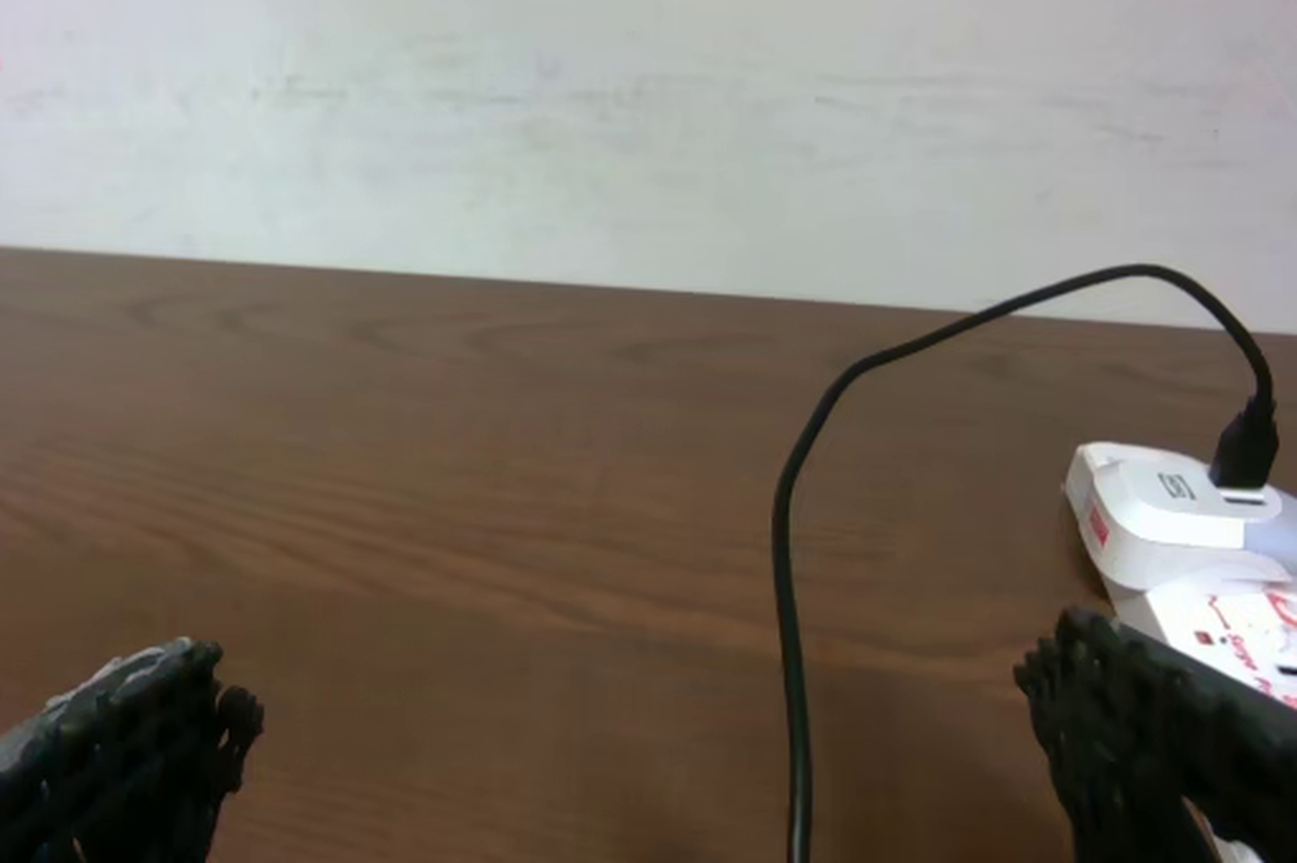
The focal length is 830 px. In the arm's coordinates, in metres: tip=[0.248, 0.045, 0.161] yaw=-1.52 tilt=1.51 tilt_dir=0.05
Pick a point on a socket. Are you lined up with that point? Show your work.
Socket: pixel (1260, 630)
Spot straight below the gripper: below the image
Gap right in the image: about 0.224 m
Gap up in the image: about 0.147 m
Image right, in the arm's axes = (cos(yaw), sin(yaw)) = (cos(-1.52), sin(-1.52)) = (0.051, -0.999)
Image up, in the arm's axes = (-sin(yaw), cos(yaw)) = (0.999, 0.051)
Move = gap right * image right + gap up * image up = 0.224 * (0.051, -0.999) + 0.147 * (0.999, 0.051) = (0.158, -0.216) m
Target = tip + move = (0.248, 0.045) + (0.158, -0.216) = (0.406, -0.171) m
Length of the move = sqrt(0.158^2 + (-0.216)^2) = 0.268 m
Lined up (within 0.02 m)? 0.268 >= 0.02, so no
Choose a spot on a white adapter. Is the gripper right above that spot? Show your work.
White adapter: pixel (1158, 496)
Spot straight below the gripper: below the image
Gap right in the image: about 0.201 m
Gap up in the image: about 0.182 m
Image right, in the arm's axes = (cos(yaw), sin(yaw)) = (cos(-1.52), sin(-1.52)) = (0.051, -0.999)
Image up, in the arm's axes = (-sin(yaw), cos(yaw)) = (0.999, 0.051)
Move = gap right * image right + gap up * image up = 0.201 * (0.051, -0.999) + 0.182 * (0.999, 0.051) = (0.192, -0.192) m
Target = tip + move = (0.248, 0.045) + (0.192, -0.192) = (0.440, -0.147) m
Length of the move = sqrt(0.192^2 + (-0.192)^2) = 0.272 m
Lined up (within 0.02 m)? 0.272 >= 0.02, so no
